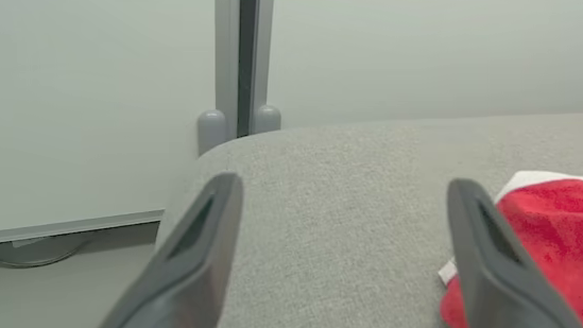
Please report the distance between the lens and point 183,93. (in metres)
around 0.710 m
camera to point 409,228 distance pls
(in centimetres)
around 33.9 cm
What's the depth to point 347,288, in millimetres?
around 298 mm
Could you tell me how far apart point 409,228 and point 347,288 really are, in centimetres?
around 6.8 cm
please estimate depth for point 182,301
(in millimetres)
around 82 mm
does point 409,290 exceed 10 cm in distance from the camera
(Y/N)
Y
